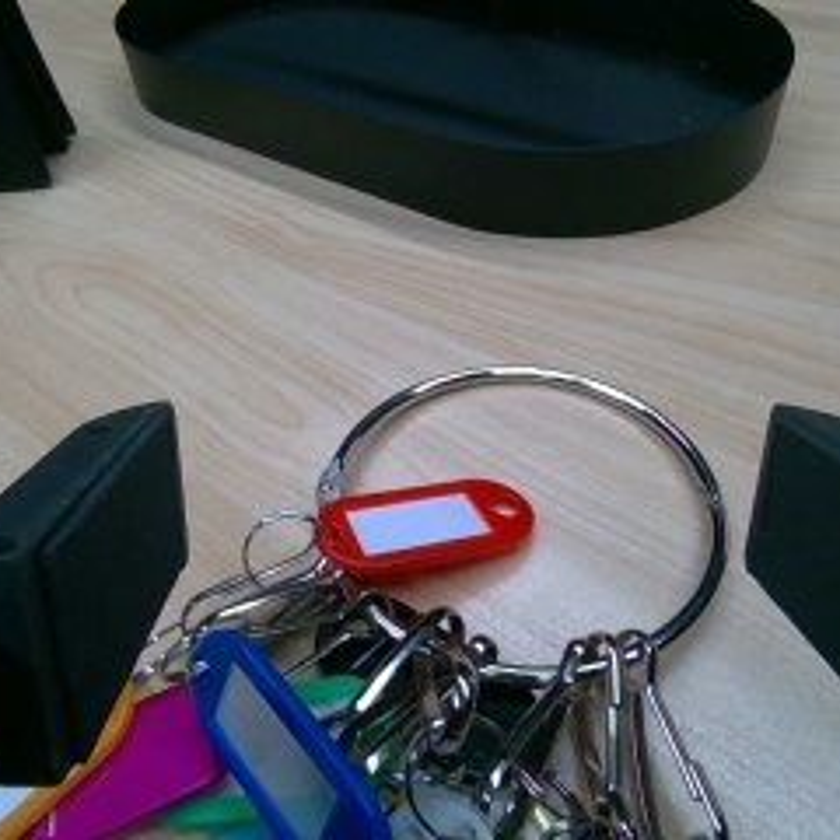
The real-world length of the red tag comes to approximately five centimetres.
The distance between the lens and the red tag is fifteen centimetres.
